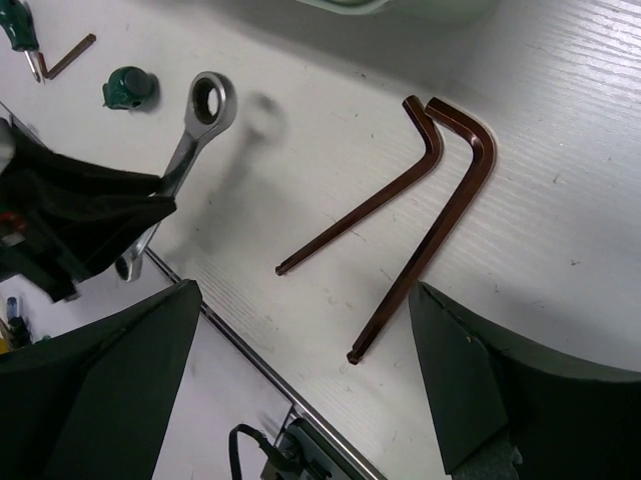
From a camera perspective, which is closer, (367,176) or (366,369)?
(367,176)

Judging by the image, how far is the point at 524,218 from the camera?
0.197 meters

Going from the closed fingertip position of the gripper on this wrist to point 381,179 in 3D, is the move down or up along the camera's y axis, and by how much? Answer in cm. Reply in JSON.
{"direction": "up", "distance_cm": 5.7}

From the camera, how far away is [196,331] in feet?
1.323

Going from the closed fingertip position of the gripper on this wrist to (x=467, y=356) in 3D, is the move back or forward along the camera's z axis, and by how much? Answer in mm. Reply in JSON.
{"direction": "back", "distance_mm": 54}

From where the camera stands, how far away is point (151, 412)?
0.110 meters

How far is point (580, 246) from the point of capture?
0.185 m

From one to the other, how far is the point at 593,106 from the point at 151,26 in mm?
346

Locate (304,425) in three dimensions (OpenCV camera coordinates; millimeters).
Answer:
(-13, 153, 331)

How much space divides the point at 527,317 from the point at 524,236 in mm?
44

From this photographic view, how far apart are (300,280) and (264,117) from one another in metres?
0.124

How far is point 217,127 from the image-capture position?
25.1cm

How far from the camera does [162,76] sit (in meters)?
0.348

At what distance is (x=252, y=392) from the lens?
367 mm

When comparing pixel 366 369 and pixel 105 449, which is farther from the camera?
pixel 366 369

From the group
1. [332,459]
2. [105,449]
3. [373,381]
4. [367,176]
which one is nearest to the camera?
[105,449]

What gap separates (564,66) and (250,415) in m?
0.365

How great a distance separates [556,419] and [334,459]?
297 millimetres

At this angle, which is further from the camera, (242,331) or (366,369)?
(242,331)

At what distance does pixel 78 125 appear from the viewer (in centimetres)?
46.7

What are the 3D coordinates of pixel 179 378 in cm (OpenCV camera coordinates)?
(-4.8, 4.5, 13.2)

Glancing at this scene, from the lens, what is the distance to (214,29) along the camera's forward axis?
29.8 centimetres

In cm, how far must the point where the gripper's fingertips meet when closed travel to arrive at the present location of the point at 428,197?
11.2

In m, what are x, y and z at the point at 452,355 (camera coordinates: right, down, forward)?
(0.036, 0.030, 0.106)

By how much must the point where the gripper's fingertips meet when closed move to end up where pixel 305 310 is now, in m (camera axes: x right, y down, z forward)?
(-0.005, 0.033, 0.155)

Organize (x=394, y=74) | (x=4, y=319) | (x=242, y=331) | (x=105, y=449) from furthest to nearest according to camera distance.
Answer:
1. (x=4, y=319)
2. (x=242, y=331)
3. (x=394, y=74)
4. (x=105, y=449)

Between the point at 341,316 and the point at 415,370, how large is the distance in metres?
0.063
